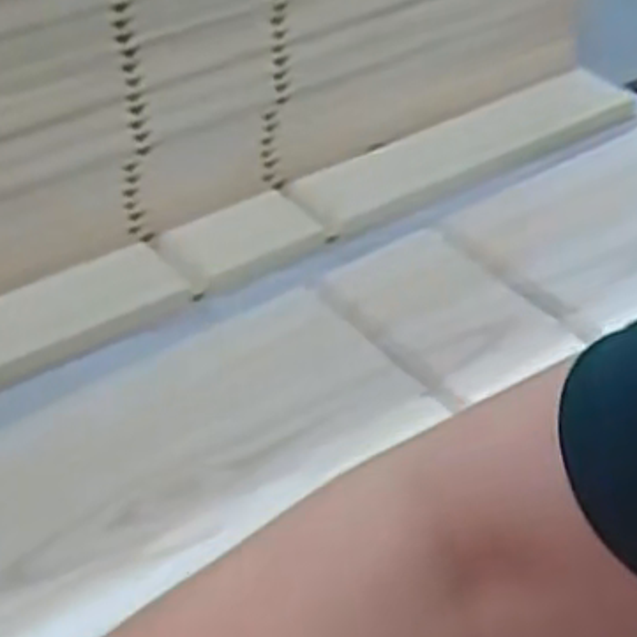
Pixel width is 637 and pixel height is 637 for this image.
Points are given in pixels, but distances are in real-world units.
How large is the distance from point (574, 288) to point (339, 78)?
203 millimetres

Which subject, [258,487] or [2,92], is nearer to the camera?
[258,487]

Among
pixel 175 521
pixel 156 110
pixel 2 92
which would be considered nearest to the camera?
pixel 175 521

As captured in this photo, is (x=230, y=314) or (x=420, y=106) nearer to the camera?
(x=230, y=314)

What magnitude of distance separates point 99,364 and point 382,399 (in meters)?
0.159

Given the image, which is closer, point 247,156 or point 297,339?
point 297,339

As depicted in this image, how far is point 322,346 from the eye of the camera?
2.013ft

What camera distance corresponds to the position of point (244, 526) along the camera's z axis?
0.517m

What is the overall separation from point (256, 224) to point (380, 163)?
105 millimetres

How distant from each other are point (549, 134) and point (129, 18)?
1.011 feet

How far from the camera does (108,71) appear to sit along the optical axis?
621 millimetres

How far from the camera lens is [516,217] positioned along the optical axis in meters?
0.706

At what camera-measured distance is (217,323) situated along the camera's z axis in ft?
2.082

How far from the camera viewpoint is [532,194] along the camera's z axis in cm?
72.9

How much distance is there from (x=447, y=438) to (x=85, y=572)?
26.1 centimetres

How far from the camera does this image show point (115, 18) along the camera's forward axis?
0.606 meters

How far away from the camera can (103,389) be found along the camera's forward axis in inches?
23.25

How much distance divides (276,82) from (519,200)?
0.176 meters

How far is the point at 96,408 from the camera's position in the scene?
58.0 centimetres

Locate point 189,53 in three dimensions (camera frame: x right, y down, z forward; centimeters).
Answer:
(-7.4, -15.0, 64.5)

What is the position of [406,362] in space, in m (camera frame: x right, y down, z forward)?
(0.049, 0.025, 0.606)

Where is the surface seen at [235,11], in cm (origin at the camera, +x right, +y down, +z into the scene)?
(-4.8, -17.5, 64.9)

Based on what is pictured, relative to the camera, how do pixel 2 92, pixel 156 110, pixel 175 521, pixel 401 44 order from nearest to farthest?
pixel 175 521
pixel 2 92
pixel 156 110
pixel 401 44
